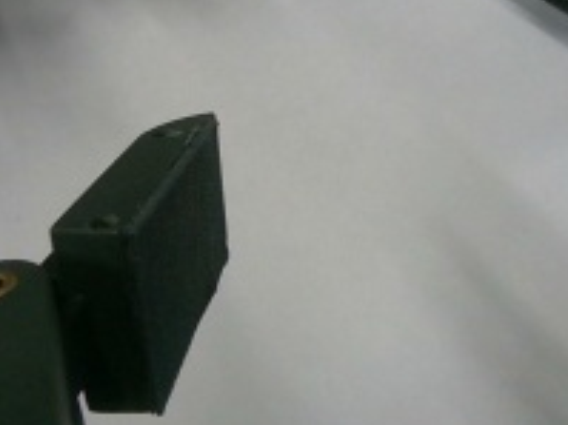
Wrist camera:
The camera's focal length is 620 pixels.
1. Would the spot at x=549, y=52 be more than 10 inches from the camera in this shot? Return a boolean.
False
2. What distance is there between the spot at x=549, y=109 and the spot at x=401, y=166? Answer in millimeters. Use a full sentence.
The vector from the spot at x=549, y=109 to the spot at x=401, y=166 has a length of 48 millimeters.
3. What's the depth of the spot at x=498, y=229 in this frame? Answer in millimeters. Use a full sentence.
Measured from the camera, the spot at x=498, y=229 is 165 millimeters away.
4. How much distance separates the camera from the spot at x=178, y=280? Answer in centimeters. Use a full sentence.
Relative to the camera, the spot at x=178, y=280 sits at a depth of 8.6 centimeters.
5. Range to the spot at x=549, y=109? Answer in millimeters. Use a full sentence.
Measured from the camera, the spot at x=549, y=109 is 177 millimeters away.
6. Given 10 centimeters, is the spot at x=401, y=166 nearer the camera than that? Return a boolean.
False
